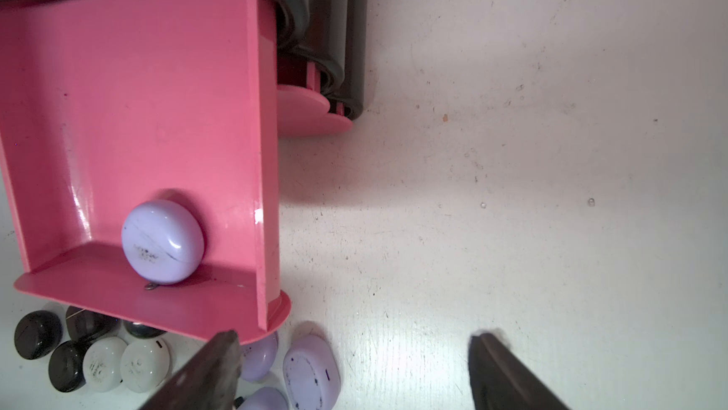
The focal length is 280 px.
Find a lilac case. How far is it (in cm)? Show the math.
Position in the image: (310, 365)
Edges: (285, 385), (337, 371)
Size in the image = √((337 − 285)² + (385 − 371)²) = 54 px
Real size ≈ 4.4 cm
Distance = focal length × real size ÷ size in the image = 280 × 4.4 ÷ 54 = 22.8 cm
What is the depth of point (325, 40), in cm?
16.2
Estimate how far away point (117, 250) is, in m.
0.20
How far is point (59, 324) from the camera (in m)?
0.33
